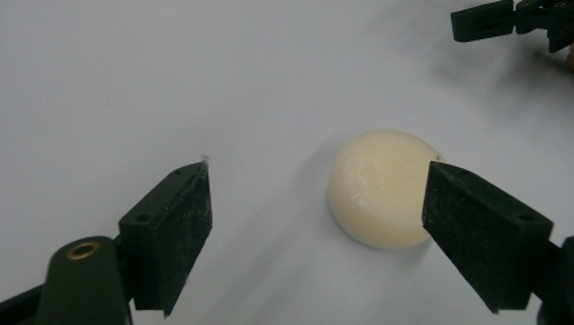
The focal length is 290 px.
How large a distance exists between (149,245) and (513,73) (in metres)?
0.315

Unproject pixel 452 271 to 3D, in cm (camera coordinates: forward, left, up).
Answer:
(16.4, -9.3, -6.1)

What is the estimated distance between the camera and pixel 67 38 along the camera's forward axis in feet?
0.829

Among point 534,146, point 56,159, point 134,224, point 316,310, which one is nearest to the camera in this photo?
point 134,224

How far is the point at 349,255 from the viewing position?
0.166 m

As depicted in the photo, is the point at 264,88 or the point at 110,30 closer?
the point at 264,88

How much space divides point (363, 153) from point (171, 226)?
116 mm

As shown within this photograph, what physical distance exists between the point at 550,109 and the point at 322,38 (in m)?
0.196

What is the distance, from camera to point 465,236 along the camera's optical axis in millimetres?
80

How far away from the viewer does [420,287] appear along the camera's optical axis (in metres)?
0.158

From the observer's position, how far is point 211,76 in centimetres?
23.5

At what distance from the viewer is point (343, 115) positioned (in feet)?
0.723

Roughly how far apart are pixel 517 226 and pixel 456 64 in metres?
0.241

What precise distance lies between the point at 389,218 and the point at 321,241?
0.043m

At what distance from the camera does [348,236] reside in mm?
171

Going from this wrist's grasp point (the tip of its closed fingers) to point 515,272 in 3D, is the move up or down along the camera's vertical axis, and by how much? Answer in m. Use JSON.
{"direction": "down", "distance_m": 0.018}

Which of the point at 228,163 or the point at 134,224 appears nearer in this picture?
the point at 134,224

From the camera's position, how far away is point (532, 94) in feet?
0.802

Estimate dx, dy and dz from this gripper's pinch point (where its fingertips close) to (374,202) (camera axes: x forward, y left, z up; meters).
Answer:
(0.034, -0.034, -0.012)

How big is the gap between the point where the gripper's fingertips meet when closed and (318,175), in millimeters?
79

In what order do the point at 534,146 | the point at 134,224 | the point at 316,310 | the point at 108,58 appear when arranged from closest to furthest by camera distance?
the point at 134,224 < the point at 316,310 < the point at 534,146 < the point at 108,58

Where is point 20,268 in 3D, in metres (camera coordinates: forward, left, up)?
(0.154, 0.140, -0.056)

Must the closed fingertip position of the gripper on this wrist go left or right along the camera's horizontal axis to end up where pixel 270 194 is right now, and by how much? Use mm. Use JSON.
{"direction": "left", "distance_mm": 20}

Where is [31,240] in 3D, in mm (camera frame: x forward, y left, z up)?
(162, 142, -43)

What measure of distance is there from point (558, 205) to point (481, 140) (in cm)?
6.1

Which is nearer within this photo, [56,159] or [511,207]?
[511,207]

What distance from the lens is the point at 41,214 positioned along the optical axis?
170 millimetres
